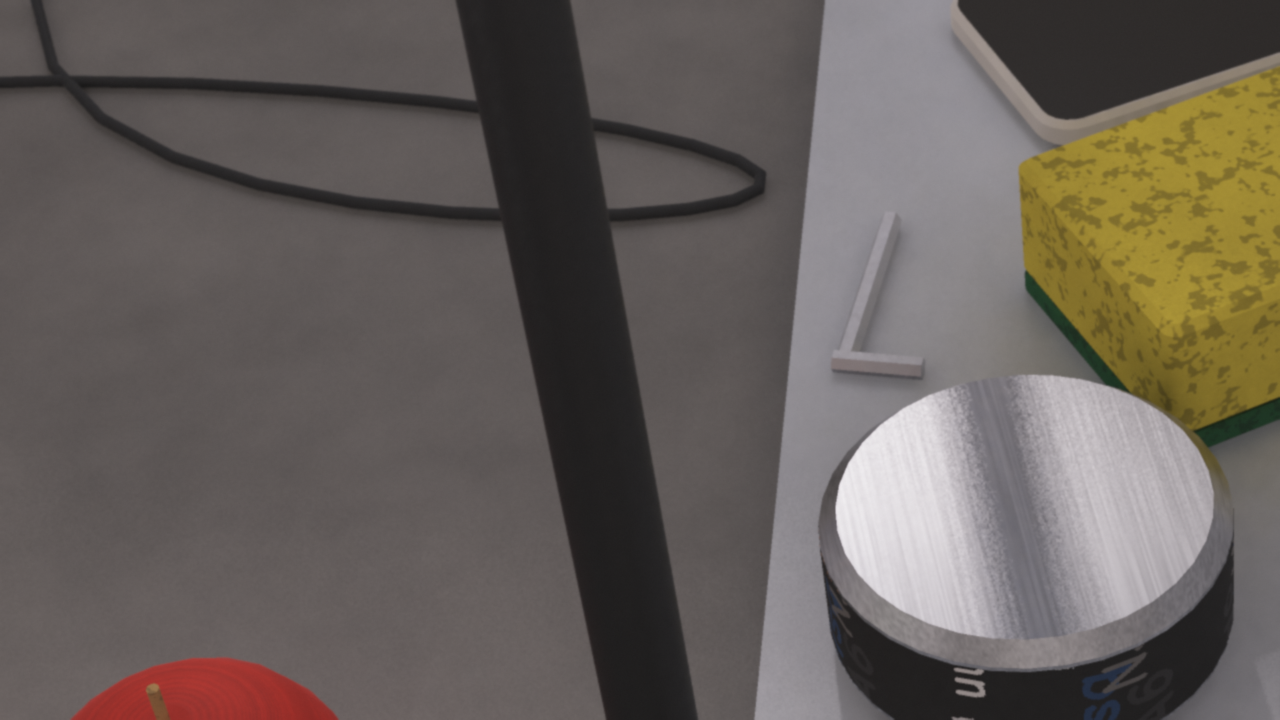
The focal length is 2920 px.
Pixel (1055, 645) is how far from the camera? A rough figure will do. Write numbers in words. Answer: fifty-seven centimetres
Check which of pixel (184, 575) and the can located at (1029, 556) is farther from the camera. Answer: pixel (184, 575)
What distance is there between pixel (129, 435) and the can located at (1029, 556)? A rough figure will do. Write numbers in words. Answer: twenty-five centimetres
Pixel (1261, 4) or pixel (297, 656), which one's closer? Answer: pixel (297, 656)
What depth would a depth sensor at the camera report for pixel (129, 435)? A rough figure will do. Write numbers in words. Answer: seventy-two centimetres
